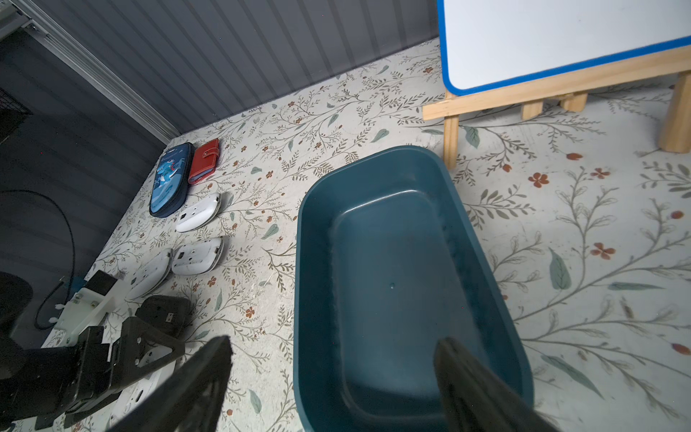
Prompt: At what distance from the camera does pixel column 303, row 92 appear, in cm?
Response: Around 56.9 cm.

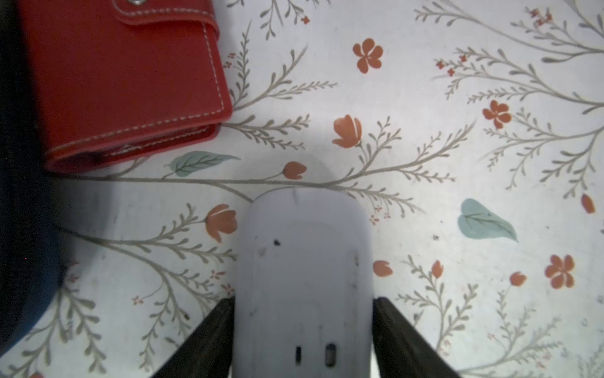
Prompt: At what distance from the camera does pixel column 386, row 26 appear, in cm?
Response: Around 11.1 cm.

